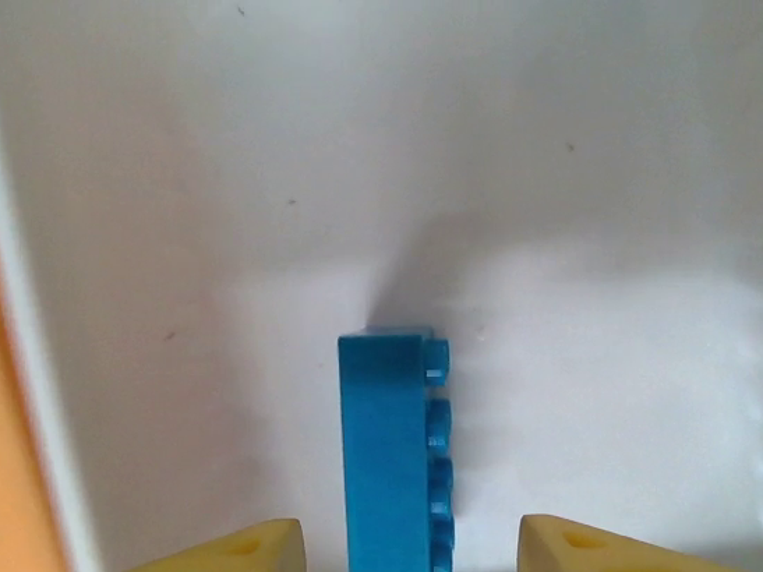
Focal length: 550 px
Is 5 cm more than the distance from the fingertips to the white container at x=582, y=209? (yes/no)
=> No.
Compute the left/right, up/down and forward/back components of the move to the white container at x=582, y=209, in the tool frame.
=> 4.7 cm to the right, then 4.1 cm up, then 7.5 cm forward.
